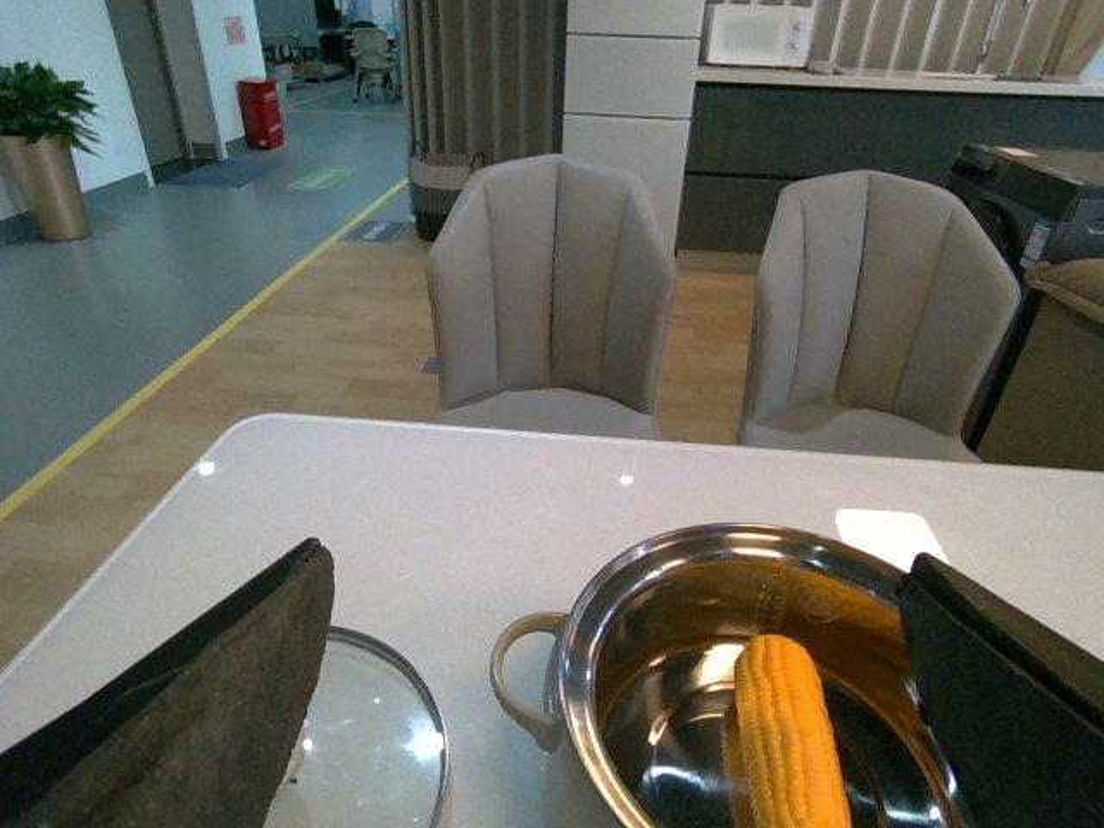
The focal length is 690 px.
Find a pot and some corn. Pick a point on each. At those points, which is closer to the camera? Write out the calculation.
Pot: pixel (595, 604), depth: about 38.9 cm
Corn: pixel (792, 733), depth: about 33.6 cm
Depths: 33.6 < 38.9
Closer to the camera: corn
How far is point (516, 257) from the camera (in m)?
1.351
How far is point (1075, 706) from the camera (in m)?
0.070
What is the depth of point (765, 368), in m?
1.343
